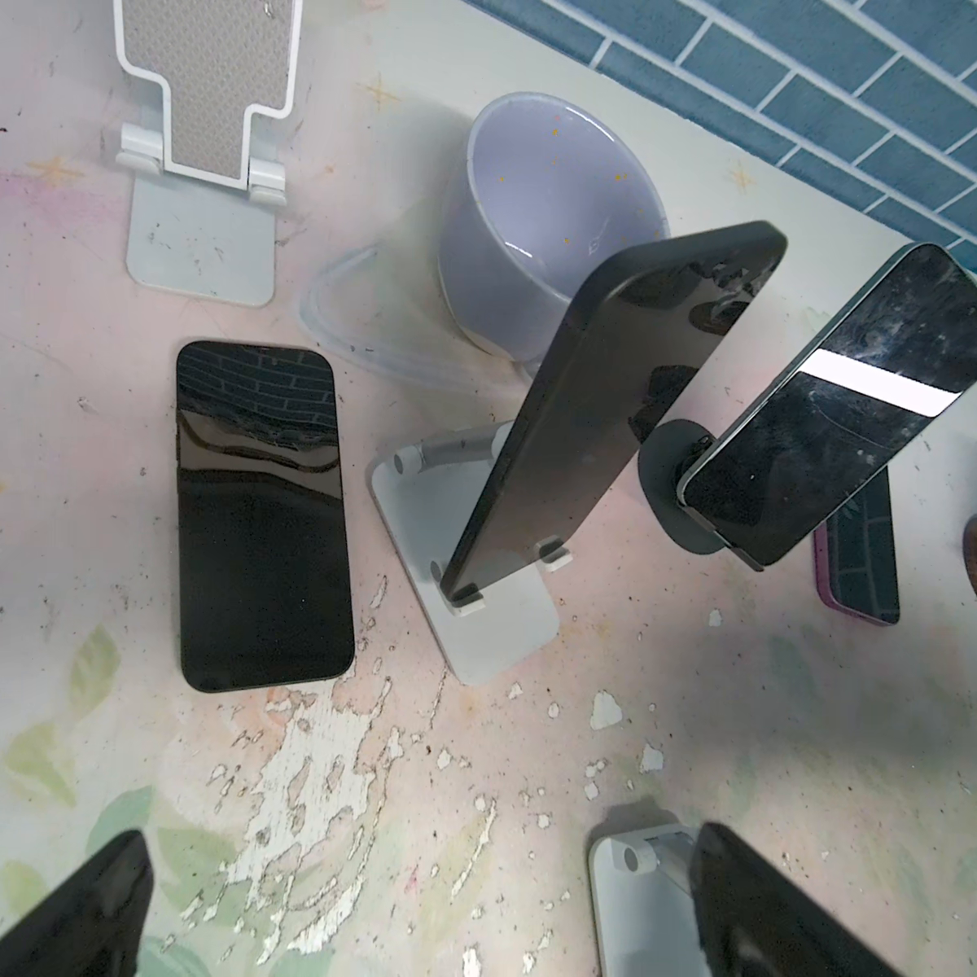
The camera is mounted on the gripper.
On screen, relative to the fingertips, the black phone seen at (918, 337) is higher.
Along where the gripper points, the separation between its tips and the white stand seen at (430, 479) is 19.9 centimetres.
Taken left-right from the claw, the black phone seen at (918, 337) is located 23.8 centimetres to the right.
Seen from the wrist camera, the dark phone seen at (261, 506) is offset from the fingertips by 6.7 centimetres to the left.
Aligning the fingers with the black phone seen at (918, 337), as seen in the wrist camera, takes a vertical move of 5.0 centimetres up.
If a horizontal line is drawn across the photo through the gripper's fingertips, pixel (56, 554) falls above it.
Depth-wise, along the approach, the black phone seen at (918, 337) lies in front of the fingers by 20.3 centimetres.
